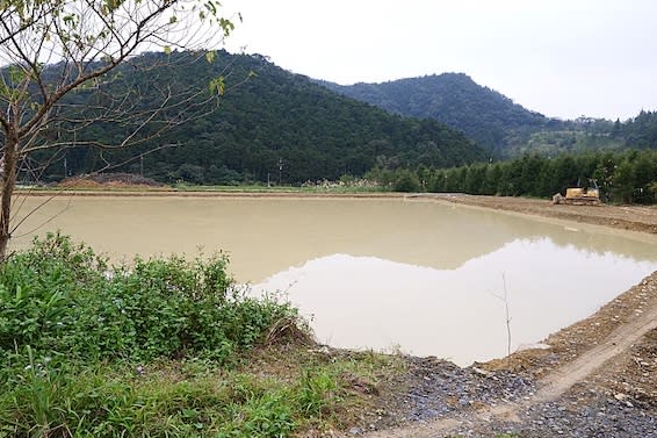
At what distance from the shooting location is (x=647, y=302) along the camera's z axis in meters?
6.23

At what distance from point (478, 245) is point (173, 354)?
9.57 metres

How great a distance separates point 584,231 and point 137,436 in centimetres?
1496

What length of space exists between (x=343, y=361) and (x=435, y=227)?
12.2m

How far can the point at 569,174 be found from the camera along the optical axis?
2354cm

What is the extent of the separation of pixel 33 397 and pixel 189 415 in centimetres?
69

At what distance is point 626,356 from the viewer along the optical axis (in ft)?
14.2

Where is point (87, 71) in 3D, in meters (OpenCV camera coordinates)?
(-1.76, -1.08, 3.63)

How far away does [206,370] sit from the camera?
310 cm

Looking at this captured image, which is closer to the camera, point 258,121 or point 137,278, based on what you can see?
point 137,278

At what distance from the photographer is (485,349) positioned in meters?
5.07

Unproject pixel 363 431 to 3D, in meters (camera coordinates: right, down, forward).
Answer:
(0.18, 1.11, 2.62)

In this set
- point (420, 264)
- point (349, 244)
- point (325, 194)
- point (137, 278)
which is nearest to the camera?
point (137, 278)

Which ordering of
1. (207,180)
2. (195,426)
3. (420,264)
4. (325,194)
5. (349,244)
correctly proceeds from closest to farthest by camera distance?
1. (195,426)
2. (420,264)
3. (349,244)
4. (325,194)
5. (207,180)

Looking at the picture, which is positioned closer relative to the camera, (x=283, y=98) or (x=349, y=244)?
(x=349, y=244)

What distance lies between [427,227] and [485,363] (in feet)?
36.9

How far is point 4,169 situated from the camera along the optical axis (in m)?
3.38

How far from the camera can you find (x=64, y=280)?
12.6 feet

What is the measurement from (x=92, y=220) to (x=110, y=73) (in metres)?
12.0

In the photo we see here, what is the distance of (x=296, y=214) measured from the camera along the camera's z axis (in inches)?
722

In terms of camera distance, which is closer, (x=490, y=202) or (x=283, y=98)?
(x=490, y=202)

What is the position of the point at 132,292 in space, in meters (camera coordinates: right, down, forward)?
(-1.47, 0.55, 3.74)

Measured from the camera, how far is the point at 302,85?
51.1 m
